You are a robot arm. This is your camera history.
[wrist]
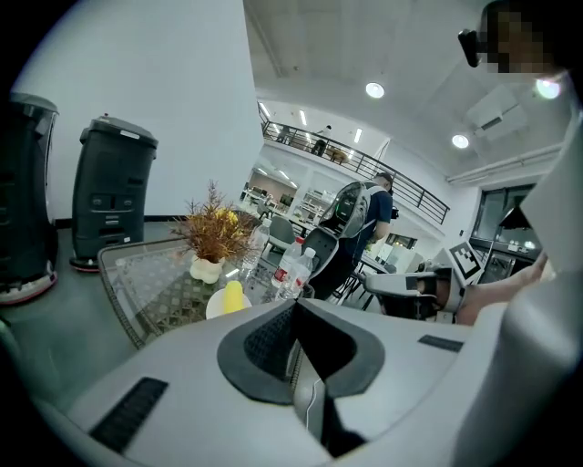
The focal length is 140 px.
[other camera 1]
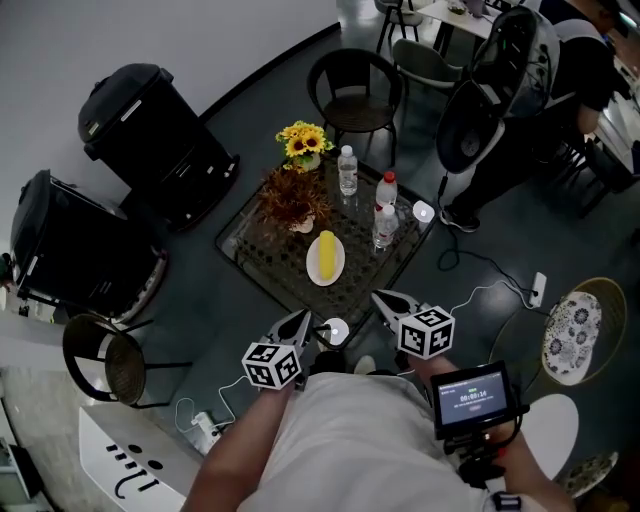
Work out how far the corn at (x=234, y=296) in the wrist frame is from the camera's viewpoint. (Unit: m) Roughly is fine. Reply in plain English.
Somewhere near 0.3 m.
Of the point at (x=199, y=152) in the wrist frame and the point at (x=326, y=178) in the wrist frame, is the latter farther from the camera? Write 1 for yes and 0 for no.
1
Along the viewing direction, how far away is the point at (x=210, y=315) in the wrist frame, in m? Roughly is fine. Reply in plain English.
Around 0.3 m.
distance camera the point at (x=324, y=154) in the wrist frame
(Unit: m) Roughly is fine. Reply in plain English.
Approximately 4.7 m.
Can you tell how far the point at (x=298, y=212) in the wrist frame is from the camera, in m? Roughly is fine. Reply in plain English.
Approximately 2.5 m.
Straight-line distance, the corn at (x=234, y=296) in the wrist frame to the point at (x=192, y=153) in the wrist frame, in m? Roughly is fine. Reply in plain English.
I get 2.0 m.
